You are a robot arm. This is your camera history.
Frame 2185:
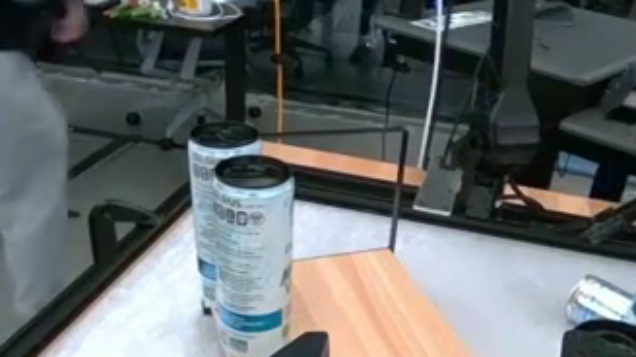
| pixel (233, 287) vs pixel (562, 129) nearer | pixel (233, 287) |
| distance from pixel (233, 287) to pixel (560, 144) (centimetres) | 79.2 |
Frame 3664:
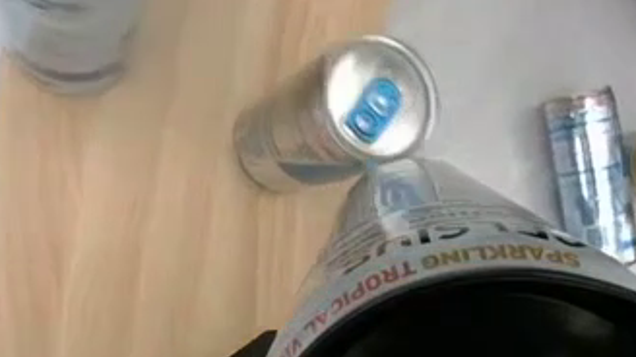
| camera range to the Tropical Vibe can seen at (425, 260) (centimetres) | 7.3 |
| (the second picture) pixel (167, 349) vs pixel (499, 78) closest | pixel (167, 349) |
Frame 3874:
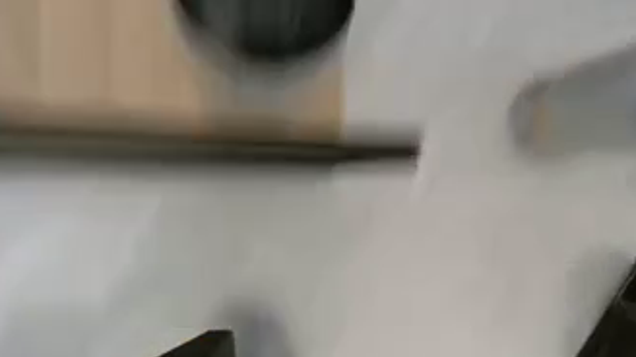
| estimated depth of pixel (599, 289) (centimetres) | 42.9 |
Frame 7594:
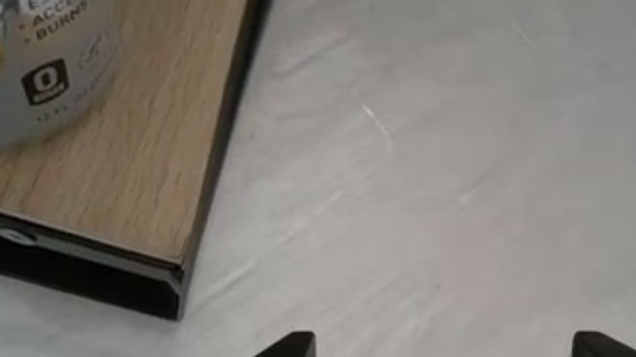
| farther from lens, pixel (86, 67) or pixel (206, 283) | pixel (206, 283) |
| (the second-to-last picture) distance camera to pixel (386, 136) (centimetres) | 40.5 |
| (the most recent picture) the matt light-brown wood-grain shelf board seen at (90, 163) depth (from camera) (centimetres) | 14.2 |
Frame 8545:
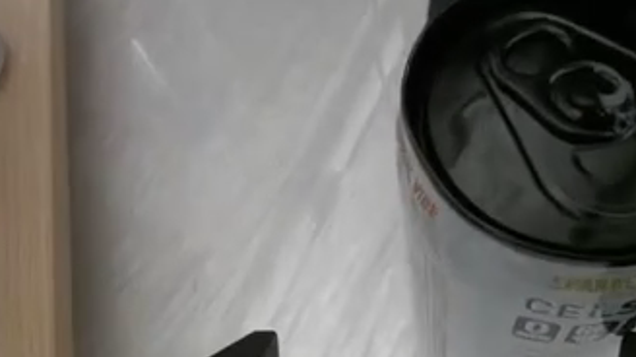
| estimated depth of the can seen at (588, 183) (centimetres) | 9.7 |
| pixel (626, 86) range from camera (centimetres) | 10.4 |
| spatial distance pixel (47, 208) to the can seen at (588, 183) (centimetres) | 20.3 |
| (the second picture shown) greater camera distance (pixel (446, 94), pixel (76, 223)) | pixel (446, 94) |
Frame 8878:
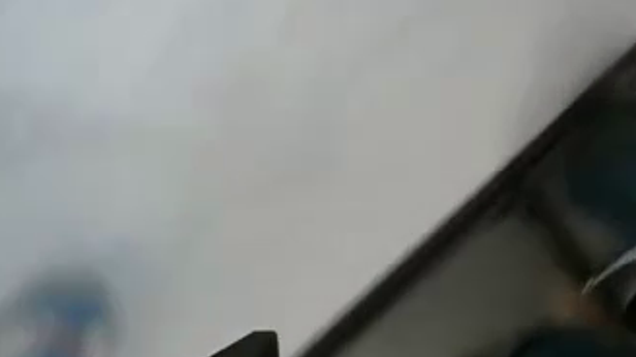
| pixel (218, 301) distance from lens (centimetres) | 35.5 |
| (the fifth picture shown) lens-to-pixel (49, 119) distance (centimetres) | 25.9 |
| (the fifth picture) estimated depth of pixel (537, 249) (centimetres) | 9.3 |
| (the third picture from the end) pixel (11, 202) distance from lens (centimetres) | 13.5 |
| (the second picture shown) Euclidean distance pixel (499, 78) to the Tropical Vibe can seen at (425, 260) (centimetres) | 43.5 |
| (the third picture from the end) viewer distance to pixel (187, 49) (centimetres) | 16.5 |
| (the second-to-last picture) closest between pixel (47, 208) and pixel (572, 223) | pixel (572, 223) |
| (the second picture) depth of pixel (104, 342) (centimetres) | 32.7 |
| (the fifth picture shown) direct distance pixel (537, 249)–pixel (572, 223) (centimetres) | 0.7 |
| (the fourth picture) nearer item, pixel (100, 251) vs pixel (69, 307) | pixel (100, 251) |
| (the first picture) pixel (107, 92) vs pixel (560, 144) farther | pixel (107, 92) |
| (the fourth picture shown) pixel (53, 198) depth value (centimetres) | 13.7 |
